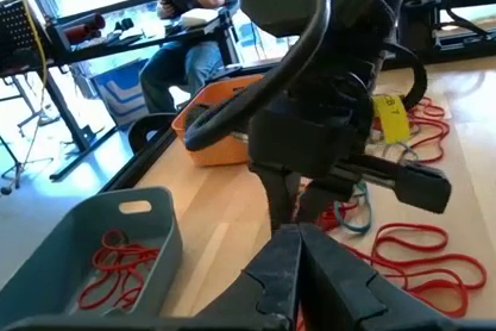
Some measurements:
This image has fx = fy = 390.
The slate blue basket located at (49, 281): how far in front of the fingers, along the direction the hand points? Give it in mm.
172 mm

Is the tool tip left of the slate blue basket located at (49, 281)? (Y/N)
N

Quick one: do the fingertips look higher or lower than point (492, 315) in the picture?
higher

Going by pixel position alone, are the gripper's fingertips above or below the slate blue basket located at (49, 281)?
above

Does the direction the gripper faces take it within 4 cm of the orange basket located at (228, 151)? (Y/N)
N

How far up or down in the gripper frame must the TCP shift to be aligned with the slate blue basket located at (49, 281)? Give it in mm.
down 139 mm

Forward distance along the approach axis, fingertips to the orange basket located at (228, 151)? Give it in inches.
13.6 in

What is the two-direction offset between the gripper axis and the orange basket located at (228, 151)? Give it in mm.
left 54 mm, down 78 mm

